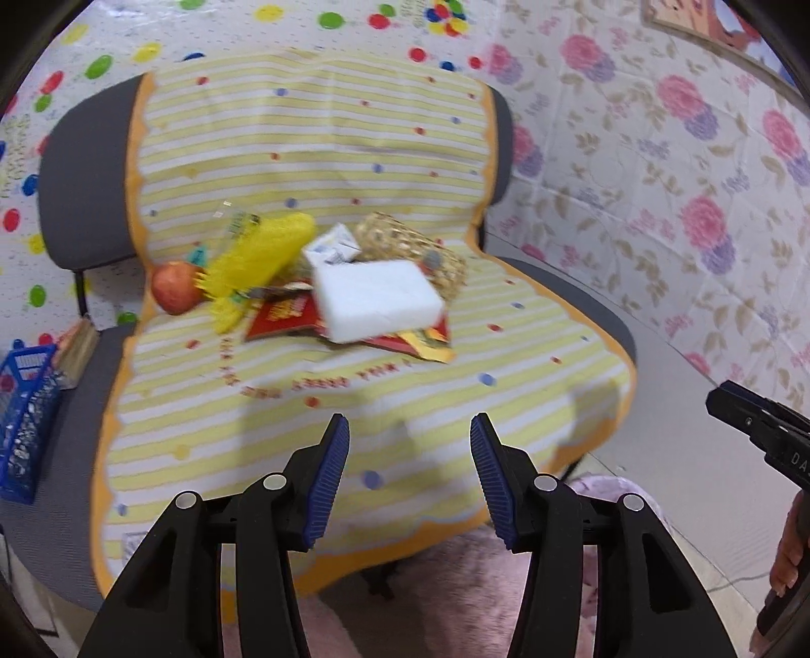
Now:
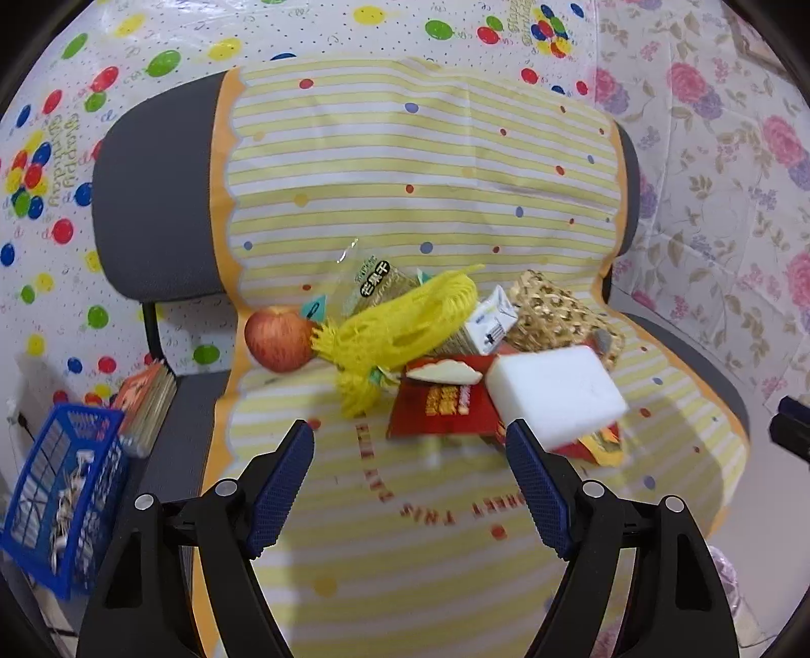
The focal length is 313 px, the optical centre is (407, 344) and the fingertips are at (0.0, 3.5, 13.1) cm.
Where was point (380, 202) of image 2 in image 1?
[251, 169]
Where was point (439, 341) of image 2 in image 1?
[280, 265]
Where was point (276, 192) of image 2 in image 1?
[174, 168]
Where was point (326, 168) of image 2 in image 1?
[211, 147]
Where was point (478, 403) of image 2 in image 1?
[307, 308]
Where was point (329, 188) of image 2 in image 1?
[213, 162]
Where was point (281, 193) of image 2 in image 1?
[177, 169]
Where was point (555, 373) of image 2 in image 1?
[368, 277]
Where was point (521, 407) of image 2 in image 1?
[329, 301]
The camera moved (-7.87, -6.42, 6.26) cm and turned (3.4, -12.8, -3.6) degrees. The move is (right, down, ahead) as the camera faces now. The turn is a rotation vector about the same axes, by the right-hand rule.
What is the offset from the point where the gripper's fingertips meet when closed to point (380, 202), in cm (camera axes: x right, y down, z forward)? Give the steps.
Match in image 1: (251, 169)
Lens distortion: too large to triangulate
Depth by eye ~ 29.4 cm
Right of the camera ~ -2.8 cm
Down from the camera ~ -14.4 cm
From the fingertips = (right, down, depth) - fingertips = (-2.8, -14.4, 29.4) - (0.0, 3.5, 13.1) = (-2.8, -17.9, 16.3) cm
Would the fingertips close on that exact spot? no
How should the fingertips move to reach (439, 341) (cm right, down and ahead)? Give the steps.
Match in image 1: (280, 265)
Lens distortion: too large to triangulate
Depth by eye ~ 24.1 cm
Right of the camera = (x - centre x) * depth / focal length = (439 - 407) * 24.1 / 313 = 2.5 cm
Down from the camera = (y - centre y) * depth / focal length = (341 - 344) * 24.1 / 313 = -0.2 cm
From the fingertips = (right, down, depth) - fingertips = (2.5, -0.2, 24.1) - (0.0, 3.5, 13.1) = (2.5, -3.7, 11.0) cm
Would the fingertips close on that exact spot? no
